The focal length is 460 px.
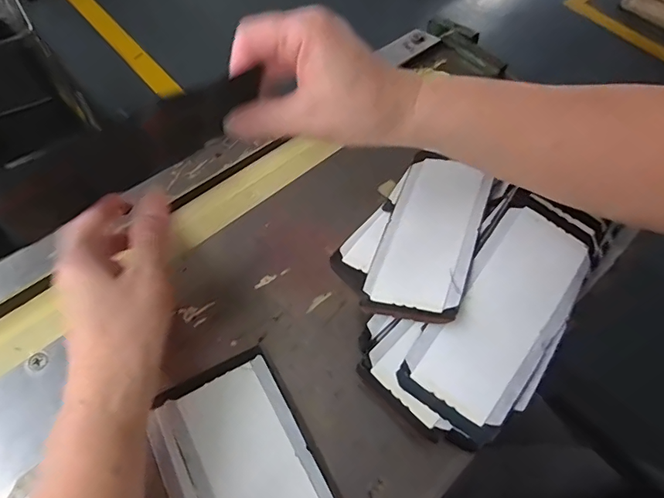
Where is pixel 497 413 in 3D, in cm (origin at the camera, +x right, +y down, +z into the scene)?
(10.3, 10.2, 28.7)

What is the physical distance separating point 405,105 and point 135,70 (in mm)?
1893

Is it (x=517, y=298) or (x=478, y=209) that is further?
(x=478, y=209)

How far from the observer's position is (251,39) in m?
0.265

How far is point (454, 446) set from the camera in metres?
0.293

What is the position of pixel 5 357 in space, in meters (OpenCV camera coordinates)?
(-0.220, 0.073, 0.300)

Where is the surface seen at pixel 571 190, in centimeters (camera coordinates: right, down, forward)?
(14.8, -3.6, 28.8)

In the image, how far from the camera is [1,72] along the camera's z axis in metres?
1.269

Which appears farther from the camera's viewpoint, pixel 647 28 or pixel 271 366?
pixel 647 28

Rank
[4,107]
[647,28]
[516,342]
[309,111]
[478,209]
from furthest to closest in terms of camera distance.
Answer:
[647,28] → [4,107] → [478,209] → [516,342] → [309,111]

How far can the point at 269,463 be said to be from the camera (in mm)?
273

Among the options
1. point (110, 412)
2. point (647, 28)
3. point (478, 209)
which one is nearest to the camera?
point (110, 412)

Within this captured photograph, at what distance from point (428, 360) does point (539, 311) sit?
8.0 centimetres

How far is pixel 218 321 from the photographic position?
0.325m

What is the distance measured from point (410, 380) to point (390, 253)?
9.5cm

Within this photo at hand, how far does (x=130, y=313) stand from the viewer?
9.26 inches

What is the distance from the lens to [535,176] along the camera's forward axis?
29.0cm

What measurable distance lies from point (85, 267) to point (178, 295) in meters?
0.097

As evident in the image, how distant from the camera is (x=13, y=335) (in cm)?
30.7

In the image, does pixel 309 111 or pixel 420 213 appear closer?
pixel 309 111

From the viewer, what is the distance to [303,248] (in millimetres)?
369

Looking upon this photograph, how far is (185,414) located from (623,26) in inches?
98.87

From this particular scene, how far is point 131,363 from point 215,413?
0.262 feet
